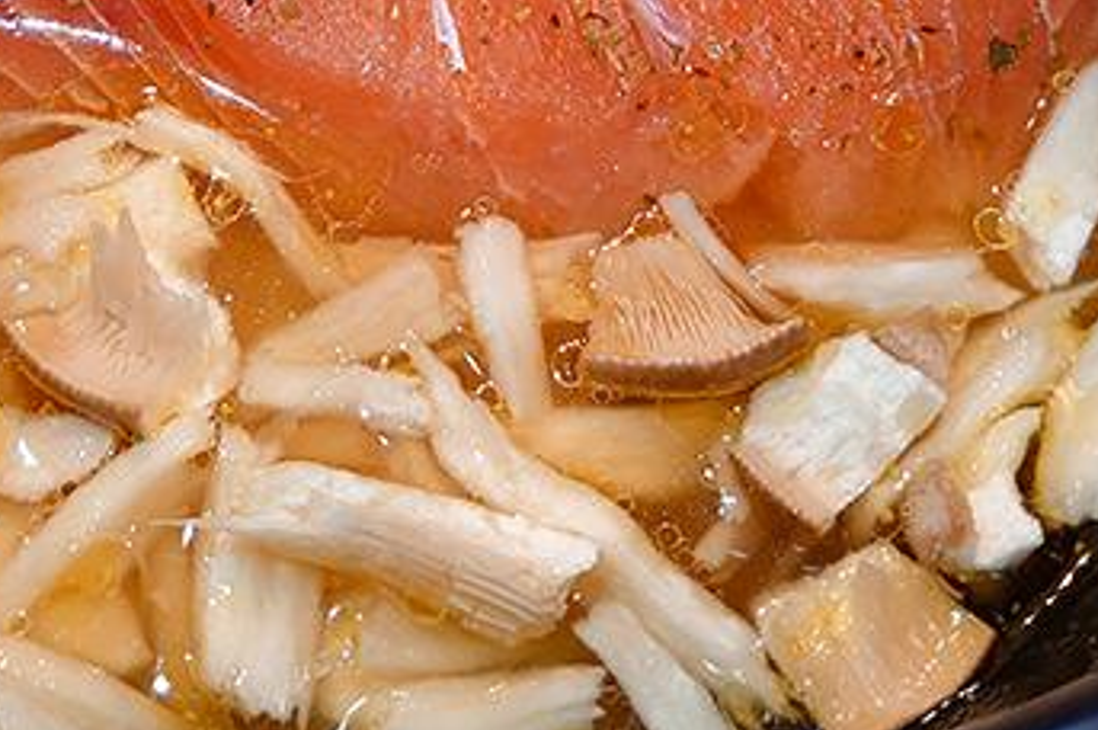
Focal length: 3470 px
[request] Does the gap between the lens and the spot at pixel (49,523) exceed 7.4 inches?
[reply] yes
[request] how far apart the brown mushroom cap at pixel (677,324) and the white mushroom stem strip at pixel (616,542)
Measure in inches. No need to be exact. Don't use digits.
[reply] one inch
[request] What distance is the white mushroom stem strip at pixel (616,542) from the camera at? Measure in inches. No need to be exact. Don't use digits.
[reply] fourteen inches
